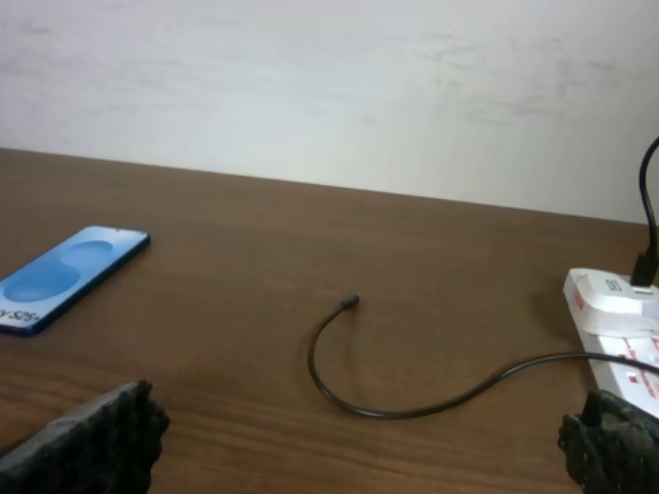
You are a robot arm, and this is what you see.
* **range to the phone @ (15, 308) from gripper tips (inches):** 15
